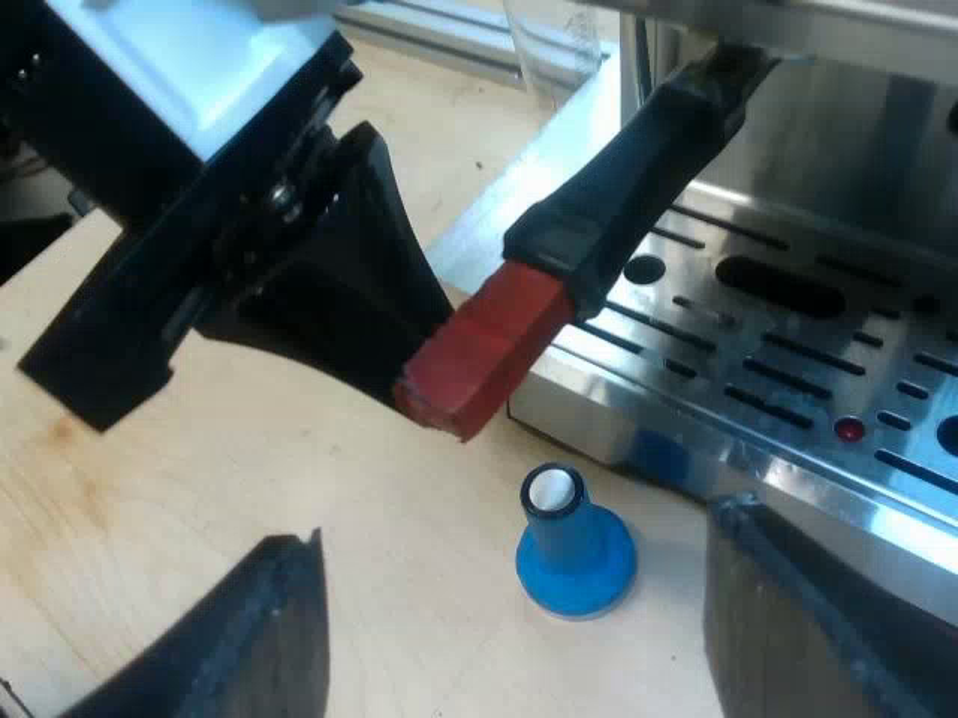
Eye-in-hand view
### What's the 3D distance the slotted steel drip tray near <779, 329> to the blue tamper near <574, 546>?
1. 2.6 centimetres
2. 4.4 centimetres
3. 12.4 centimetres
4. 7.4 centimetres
3

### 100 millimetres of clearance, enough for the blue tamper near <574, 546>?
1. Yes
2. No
1

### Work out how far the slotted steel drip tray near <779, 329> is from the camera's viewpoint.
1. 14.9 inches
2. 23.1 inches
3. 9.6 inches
1

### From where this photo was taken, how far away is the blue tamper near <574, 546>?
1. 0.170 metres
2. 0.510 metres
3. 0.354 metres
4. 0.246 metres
3

